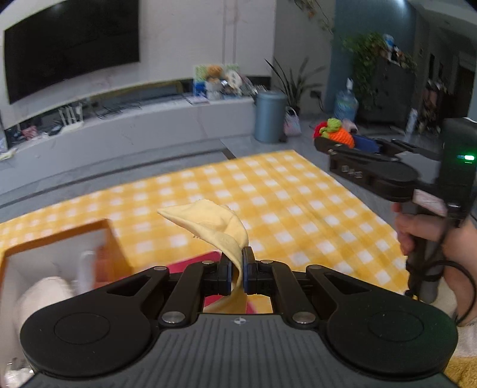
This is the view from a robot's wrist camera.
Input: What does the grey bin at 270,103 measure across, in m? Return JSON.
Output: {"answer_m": 0.225}
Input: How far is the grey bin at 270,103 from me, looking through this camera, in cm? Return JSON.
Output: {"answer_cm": 156.3}
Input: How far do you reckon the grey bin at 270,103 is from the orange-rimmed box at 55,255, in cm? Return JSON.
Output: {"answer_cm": 163.3}
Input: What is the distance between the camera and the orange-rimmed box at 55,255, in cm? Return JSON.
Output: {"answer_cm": 24.2}
